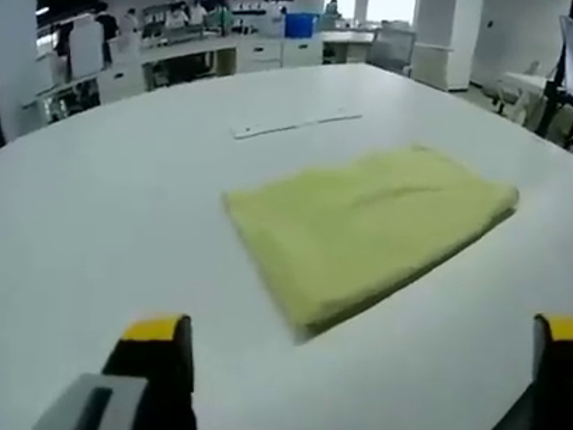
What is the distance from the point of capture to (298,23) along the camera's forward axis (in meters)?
2.42

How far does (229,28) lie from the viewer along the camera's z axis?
5.01m

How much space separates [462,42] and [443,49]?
75.1 centimetres

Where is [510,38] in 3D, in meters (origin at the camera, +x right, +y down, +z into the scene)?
(3.515, -2.952, 3.192)

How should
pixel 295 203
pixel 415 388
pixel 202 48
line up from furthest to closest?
pixel 202 48 > pixel 295 203 > pixel 415 388

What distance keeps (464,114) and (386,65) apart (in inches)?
86.24

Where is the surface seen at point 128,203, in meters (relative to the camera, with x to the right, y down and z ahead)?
(-0.246, -0.014, 0.410)

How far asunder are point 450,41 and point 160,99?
4242 millimetres

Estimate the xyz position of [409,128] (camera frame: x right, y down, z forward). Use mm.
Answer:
(263, -189, 586)

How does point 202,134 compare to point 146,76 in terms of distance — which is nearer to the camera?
point 202,134

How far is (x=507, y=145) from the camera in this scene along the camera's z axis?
52.2cm

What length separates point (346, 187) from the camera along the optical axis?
1.321 feet

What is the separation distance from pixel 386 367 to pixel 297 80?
3.061 feet

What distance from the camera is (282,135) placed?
567 millimetres

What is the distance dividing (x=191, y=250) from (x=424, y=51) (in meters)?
4.19

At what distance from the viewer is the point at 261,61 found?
2.29m

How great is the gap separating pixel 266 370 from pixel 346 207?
223 millimetres

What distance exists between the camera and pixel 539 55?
2.85 metres

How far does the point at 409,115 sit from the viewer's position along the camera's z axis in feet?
2.12

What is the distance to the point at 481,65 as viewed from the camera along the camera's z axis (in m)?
3.91

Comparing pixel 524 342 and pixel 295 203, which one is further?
pixel 295 203

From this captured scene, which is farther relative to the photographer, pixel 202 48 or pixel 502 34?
pixel 502 34

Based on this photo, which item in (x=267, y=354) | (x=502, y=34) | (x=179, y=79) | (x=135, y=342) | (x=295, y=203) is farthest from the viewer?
(x=502, y=34)
